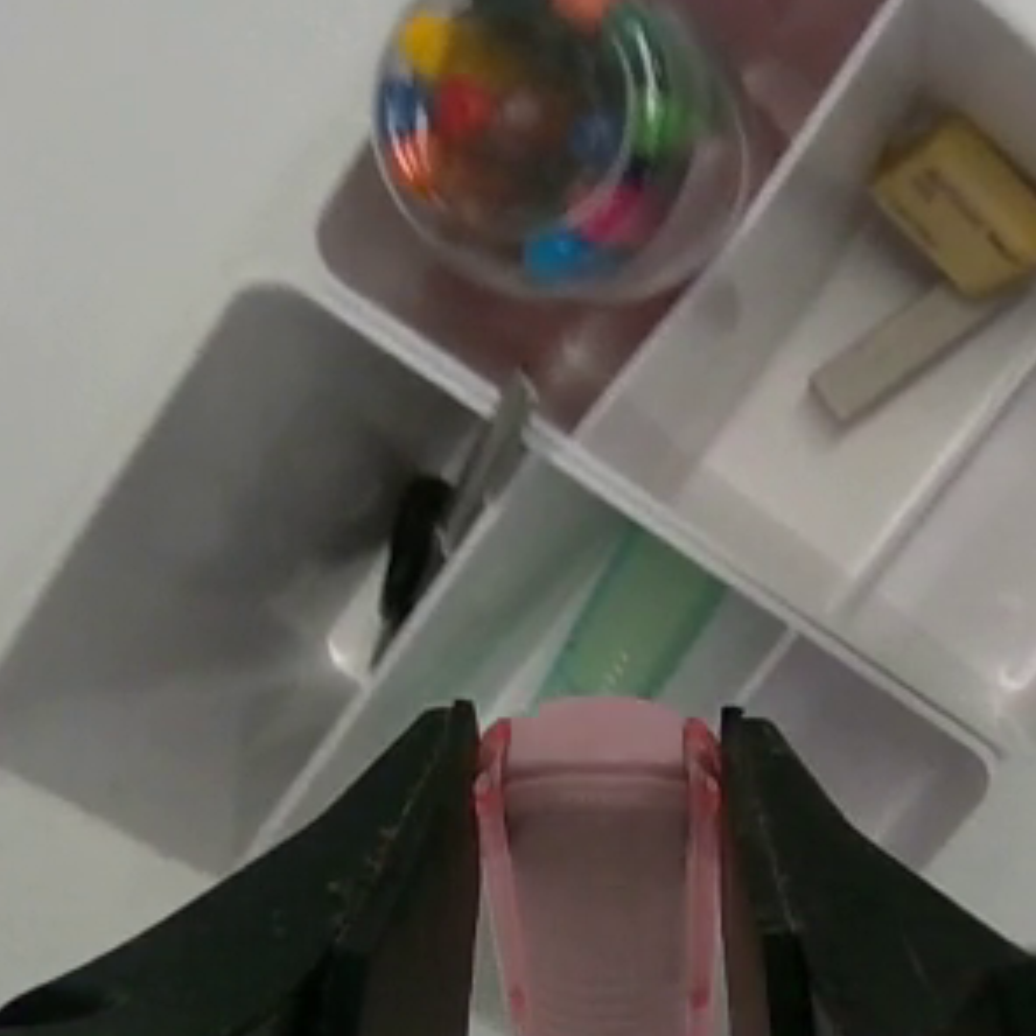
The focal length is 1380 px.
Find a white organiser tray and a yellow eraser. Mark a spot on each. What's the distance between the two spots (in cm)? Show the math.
White organiser tray: at (943, 568), depth ≈ 31.8 cm
Yellow eraser: at (950, 190), depth ≈ 26.6 cm
Offset across the image ≈ 7.4 cm
Depth offset = 31.8 - 26.6 = 5.2 cm
Total distance = sqrt(offset across the image^2 + depth offset^2) = sqrt(7.4^2 + 5.2^2) = 9.0 cm
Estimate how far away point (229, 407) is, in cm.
22.6
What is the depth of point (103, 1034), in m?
0.065
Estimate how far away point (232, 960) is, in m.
0.082
